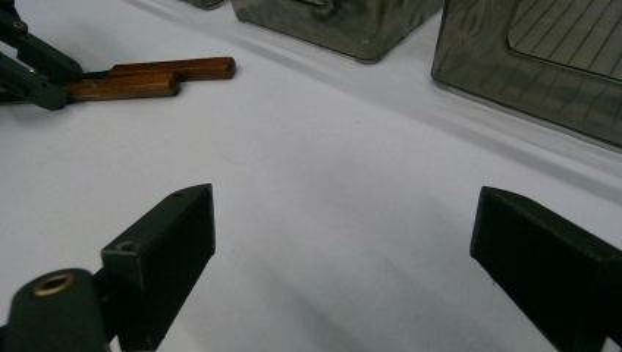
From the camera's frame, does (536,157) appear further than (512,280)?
Yes

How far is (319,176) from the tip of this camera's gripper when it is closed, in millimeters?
48

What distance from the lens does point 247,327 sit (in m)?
0.119

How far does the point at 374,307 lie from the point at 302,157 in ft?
0.271

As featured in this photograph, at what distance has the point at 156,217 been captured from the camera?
0.223 ft

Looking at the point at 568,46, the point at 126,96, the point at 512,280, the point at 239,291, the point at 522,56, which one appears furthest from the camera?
the point at 126,96

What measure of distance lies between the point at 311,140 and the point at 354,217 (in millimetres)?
55

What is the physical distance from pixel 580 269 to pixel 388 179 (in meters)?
0.094

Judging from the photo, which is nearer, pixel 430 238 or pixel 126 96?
pixel 430 238

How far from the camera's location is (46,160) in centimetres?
19.8

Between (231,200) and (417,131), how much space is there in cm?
10.3

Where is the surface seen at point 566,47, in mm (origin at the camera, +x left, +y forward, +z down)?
(-157, 194, -79)

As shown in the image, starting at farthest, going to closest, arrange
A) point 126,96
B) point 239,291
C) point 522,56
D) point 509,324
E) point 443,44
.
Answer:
1. point 126,96
2. point 443,44
3. point 522,56
4. point 239,291
5. point 509,324

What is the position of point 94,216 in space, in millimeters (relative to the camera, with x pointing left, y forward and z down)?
(112, 164, 21)

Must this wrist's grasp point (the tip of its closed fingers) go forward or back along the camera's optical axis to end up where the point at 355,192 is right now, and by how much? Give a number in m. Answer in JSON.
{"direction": "forward", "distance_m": 0.038}

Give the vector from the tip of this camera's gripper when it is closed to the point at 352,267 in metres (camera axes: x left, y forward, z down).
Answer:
(-0.008, 0.015, 0.030)

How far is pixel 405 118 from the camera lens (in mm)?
177

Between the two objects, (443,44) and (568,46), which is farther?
(568,46)

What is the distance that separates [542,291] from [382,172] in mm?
91

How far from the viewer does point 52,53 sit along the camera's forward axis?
22.8cm

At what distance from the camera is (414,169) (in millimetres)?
154

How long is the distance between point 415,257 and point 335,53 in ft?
0.515

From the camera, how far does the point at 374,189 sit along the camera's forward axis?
5.90 inches

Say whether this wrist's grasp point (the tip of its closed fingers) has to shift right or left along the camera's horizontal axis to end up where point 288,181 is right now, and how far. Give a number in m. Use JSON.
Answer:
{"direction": "left", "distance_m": 0.020}

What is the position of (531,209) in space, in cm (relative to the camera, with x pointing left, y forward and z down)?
(-5.4, 7.7, 0.8)

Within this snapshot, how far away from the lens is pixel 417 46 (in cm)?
21.9

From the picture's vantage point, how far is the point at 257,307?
0.123 metres
